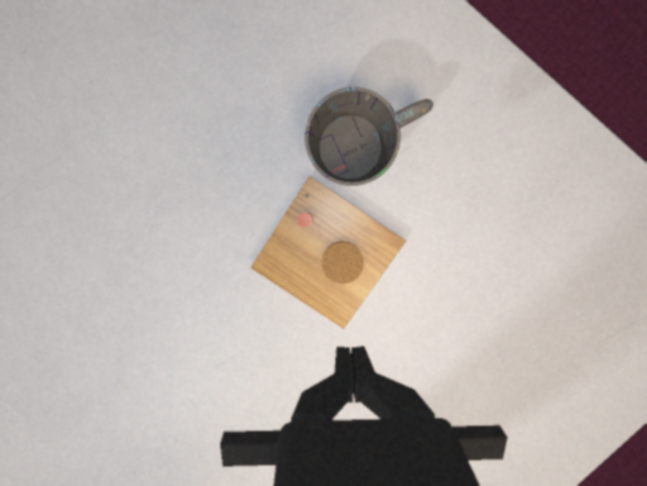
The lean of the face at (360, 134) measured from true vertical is 90°.
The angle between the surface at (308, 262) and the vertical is 90°.
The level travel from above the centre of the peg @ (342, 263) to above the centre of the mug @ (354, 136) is 4.4 in.
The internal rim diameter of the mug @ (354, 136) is 2.8 in.
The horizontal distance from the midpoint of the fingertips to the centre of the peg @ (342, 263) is 0.5 in.
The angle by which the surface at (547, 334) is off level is 0°.
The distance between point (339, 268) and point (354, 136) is 5.1 in.
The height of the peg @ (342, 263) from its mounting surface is 0.3 in.
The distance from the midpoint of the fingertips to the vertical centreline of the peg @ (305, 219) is 2.6 in.
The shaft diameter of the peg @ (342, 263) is 1.6 in.
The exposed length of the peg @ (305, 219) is 0.3 in.
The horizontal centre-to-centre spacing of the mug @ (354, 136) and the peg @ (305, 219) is 3.2 in.
